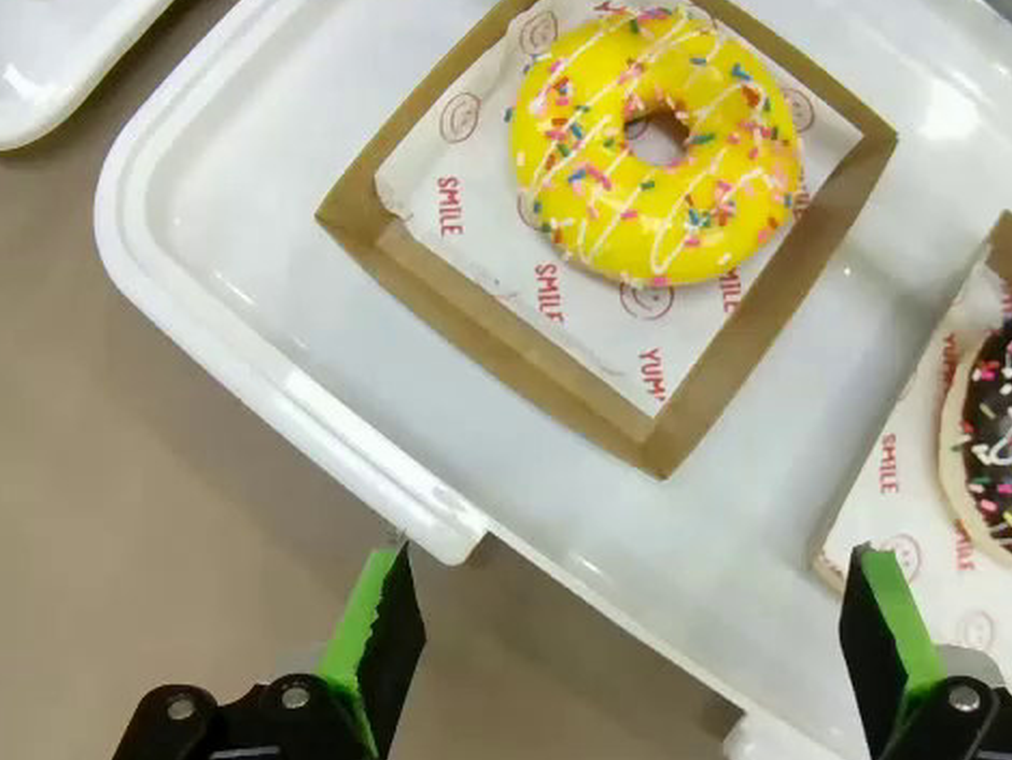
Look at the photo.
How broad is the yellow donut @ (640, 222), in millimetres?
88 millimetres
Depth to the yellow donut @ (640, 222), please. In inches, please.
8.9 inches
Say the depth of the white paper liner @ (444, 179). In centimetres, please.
24.7 centimetres
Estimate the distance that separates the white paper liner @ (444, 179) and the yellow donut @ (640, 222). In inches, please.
2.7 inches
